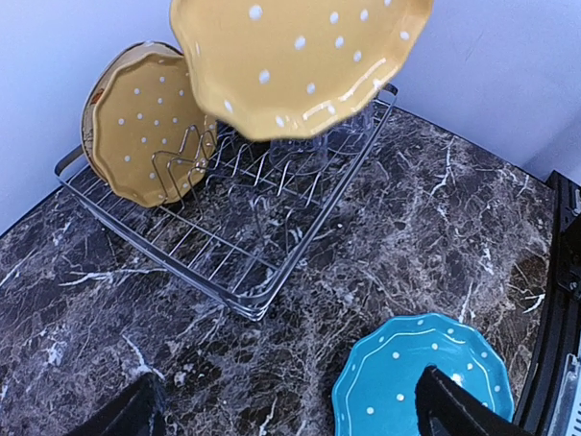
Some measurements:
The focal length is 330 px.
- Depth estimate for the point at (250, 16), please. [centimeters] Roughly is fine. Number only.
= 17
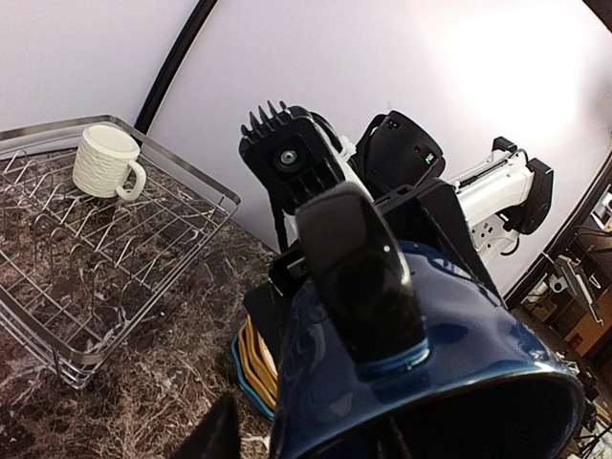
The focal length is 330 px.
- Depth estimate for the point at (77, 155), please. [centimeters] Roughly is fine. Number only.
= 42
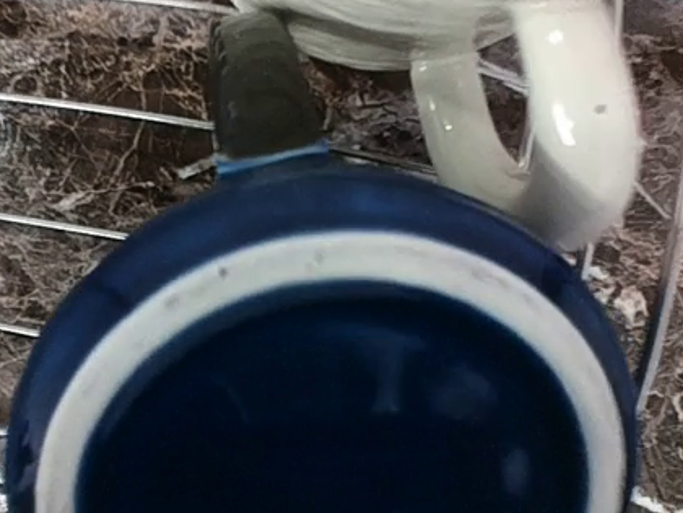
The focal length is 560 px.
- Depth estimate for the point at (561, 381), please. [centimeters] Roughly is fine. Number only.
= 6
